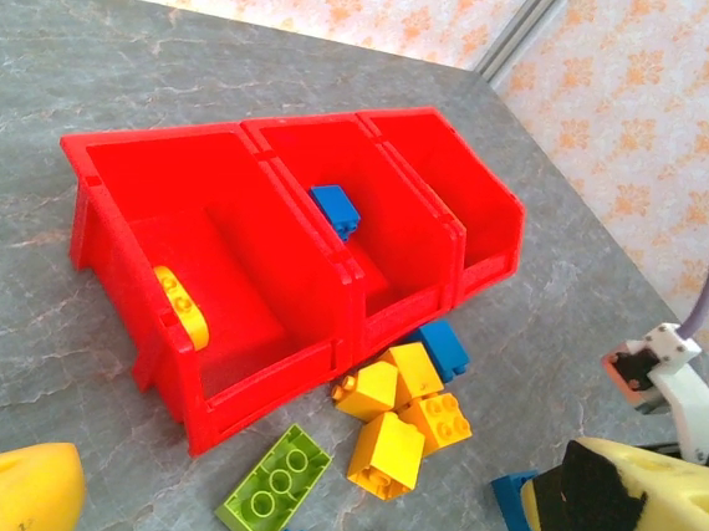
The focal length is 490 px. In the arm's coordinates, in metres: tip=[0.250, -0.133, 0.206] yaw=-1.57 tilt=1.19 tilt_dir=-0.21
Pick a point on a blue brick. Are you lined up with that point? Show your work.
Blue brick: at (338, 212)
Where the gripper would land if lowered straight down: below the picture
Gap right in the picture: about 0.095 m
Gap up in the picture: about 0.268 m
Picture right, in the arm's axes = (cos(yaw), sin(yaw)) = (cos(-1.57), sin(-1.57)) = (0.001, -1.000)
Picture up, in the arm's axes = (-sin(yaw), cos(yaw)) = (1.000, 0.001)
Move = gap right * picture right + gap up * picture up = 0.095 * (0.001, -1.000) + 0.268 * (1.000, 0.001) = (0.268, -0.095) m
Goal = tip + move = (0.250, -0.133) + (0.268, -0.095) = (0.518, -0.228) m
Distance to move = sqrt(0.268^2 + (-0.095)^2) = 0.284 m
Lined up (within 0.02 m)? 0.284 >= 0.02, so no
